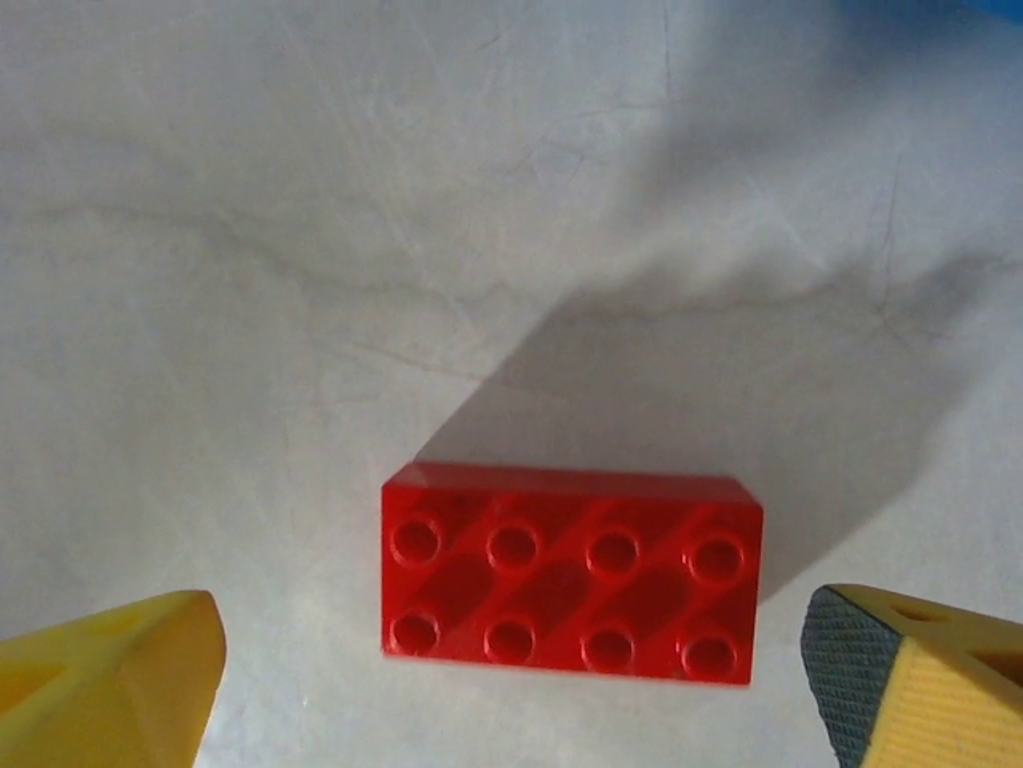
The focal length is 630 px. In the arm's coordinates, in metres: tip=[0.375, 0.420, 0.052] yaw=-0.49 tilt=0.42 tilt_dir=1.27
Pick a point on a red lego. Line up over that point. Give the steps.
Red lego: pixel (537, 568)
Spot straight below the gripper: (520, 591)
Gap right in the image ≈ 0.003 m
Gap up in the image ≈ 0.004 m
Image right, in the arm's axes = (cos(yaw), sin(yaw)) = (cos(-0.49), sin(-0.49)) = (0.882, -0.471)
Image up, in the arm's axes = (-sin(yaw), cos(yaw)) = (0.471, 0.882)
Move = gap right * image right + gap up * image up = 0.003 * (0.882, -0.471) + 0.004 * (0.471, 0.882) = (0.005, 0.002) m
New position = tip + move = (0.375, 0.420) + (0.005, 0.002) = (0.380, 0.422) m
Length of the move = sqrt(0.005^2 + 0.002^2) = 0.005 m
Lined up before the move (within 0.02 m)? 0.005 < 0.02, so yes
